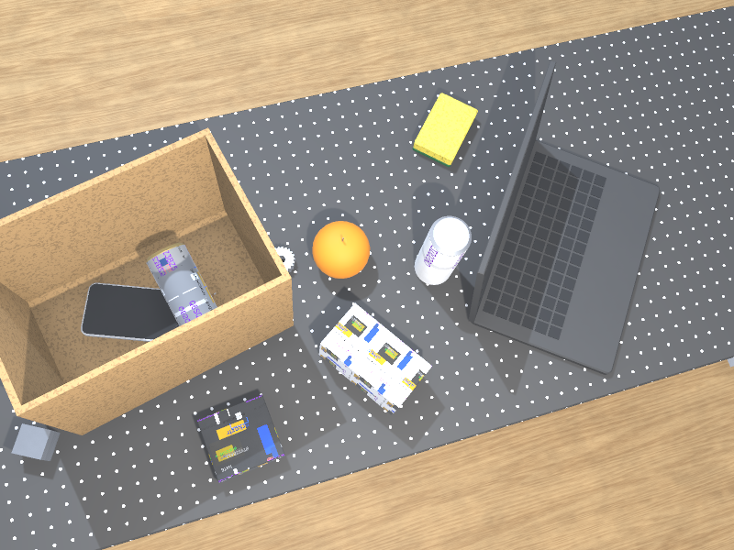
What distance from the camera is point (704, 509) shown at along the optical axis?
68.66 inches

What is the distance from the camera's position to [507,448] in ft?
5.729

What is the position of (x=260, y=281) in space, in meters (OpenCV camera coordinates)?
(-0.146, 0.009, 0.991)

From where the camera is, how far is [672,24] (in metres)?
1.183

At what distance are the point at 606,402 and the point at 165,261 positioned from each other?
127.7 centimetres

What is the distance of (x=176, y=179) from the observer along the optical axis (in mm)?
866

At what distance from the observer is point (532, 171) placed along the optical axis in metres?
1.066

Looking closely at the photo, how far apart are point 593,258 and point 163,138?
0.639 metres

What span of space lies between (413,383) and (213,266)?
0.320 m

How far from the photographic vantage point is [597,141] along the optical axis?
1.105 meters

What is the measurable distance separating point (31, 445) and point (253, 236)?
1.214 feet

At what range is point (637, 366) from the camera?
100.5cm

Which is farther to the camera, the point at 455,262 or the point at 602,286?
the point at 602,286

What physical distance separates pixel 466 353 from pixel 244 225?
347mm

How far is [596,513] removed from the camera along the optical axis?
171.9 centimetres

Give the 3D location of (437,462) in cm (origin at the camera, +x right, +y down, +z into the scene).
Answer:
(16.7, 44.6, 172.2)

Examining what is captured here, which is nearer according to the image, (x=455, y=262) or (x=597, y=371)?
(x=455, y=262)

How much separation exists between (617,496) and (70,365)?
4.370ft

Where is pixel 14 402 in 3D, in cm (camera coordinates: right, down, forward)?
(-34.5, 12.5, 70.8)

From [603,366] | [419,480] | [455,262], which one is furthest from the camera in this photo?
[419,480]

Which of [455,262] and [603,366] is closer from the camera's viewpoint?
[455,262]

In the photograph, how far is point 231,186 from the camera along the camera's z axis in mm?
809

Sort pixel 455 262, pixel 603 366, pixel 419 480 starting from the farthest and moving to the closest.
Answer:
1. pixel 419 480
2. pixel 603 366
3. pixel 455 262
